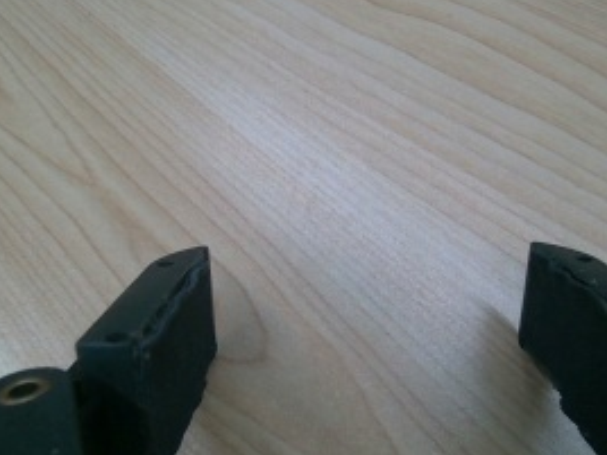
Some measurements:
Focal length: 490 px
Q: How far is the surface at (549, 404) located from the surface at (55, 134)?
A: approx. 5.6 inches
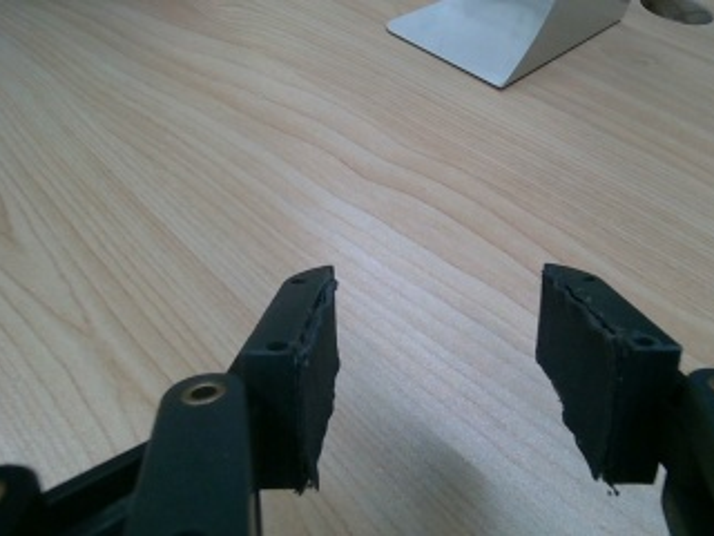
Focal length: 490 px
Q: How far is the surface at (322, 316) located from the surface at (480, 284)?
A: approx. 3.6 inches
